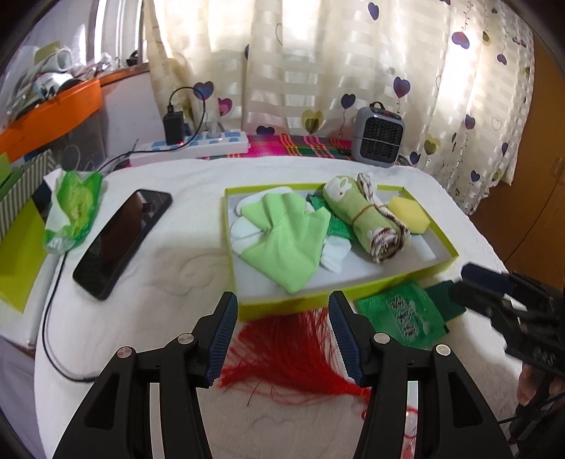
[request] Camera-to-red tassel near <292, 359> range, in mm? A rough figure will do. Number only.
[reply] 156
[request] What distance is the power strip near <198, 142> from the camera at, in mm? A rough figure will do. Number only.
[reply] 390
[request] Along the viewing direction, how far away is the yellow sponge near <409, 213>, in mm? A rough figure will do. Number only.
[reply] 259
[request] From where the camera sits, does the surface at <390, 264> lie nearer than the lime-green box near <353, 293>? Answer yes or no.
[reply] No.
